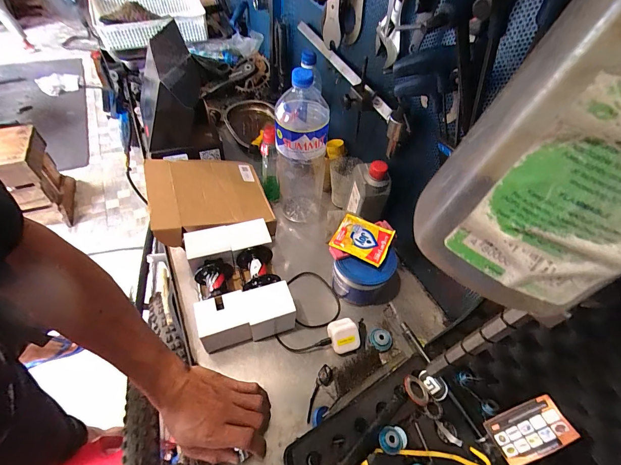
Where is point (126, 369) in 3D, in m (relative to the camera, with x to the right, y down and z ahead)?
(-0.226, 0.168, 0.376)

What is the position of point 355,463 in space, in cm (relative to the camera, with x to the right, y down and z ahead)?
(5.3, 27.1, 35.8)

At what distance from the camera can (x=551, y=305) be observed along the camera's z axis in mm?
92

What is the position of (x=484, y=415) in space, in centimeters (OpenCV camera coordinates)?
(23.9, 25.0, 41.9)

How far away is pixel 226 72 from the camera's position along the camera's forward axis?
0.928 metres

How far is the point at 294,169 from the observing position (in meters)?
0.558

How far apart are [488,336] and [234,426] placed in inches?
12.45

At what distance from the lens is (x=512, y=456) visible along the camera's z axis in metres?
0.377

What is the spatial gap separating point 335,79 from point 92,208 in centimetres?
166.9

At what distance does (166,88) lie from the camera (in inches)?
23.02

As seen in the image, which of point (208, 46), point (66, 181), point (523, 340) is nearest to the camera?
point (523, 340)

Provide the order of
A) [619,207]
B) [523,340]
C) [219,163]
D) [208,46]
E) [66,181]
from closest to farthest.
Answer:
[619,207]
[523,340]
[219,163]
[208,46]
[66,181]

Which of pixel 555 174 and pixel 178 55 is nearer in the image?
pixel 555 174

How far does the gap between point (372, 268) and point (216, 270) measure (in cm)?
26.0

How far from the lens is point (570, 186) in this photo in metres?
0.071

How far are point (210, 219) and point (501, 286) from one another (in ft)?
1.729

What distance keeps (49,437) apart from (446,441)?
0.728 meters

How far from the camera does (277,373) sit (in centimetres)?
47.8

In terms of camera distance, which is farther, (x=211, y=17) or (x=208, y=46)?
(x=211, y=17)

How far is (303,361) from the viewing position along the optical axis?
0.493 m

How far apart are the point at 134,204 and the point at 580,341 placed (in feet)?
6.346

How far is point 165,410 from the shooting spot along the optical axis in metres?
0.382

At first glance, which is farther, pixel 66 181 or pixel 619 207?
pixel 66 181
